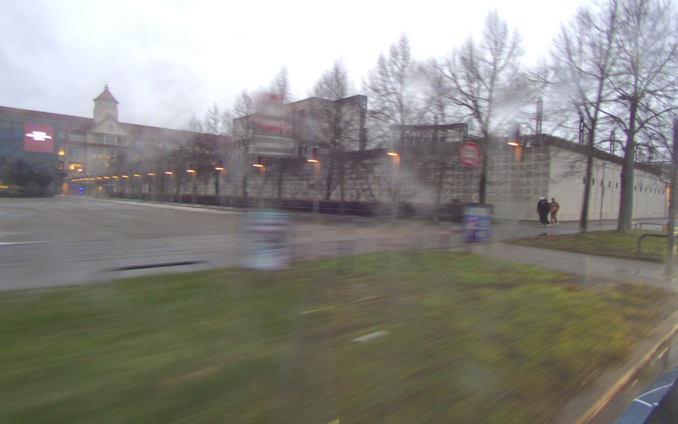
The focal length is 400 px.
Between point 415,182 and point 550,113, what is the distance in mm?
21726

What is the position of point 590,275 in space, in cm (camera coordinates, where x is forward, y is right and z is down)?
(819, 506, 123)

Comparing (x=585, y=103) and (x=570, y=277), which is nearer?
(x=570, y=277)

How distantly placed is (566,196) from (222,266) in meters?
31.1

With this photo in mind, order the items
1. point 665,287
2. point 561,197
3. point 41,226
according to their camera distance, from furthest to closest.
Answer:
point 561,197
point 41,226
point 665,287

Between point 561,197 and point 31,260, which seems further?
point 561,197

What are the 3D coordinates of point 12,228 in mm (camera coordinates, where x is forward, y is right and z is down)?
(12789, -10735, 530)

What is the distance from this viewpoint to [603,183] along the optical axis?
122 feet

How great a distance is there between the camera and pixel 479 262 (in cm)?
886

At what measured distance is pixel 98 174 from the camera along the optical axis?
2622 inches

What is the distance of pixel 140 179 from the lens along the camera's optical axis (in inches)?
2160

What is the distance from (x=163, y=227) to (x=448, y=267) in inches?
411

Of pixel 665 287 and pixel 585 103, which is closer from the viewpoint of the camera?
pixel 665 287

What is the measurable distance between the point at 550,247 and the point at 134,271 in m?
11.5

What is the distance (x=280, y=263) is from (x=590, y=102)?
47.4 ft

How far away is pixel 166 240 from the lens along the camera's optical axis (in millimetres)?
10542

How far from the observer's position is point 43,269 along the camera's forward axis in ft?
22.3

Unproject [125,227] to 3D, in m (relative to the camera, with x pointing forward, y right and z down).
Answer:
(14.14, -7.73, 0.53)

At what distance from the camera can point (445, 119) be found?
802 inches

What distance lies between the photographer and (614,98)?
15.1 meters

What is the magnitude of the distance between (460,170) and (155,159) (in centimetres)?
4189

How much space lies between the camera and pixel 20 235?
427 inches

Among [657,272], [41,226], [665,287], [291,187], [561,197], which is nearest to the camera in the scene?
[665,287]
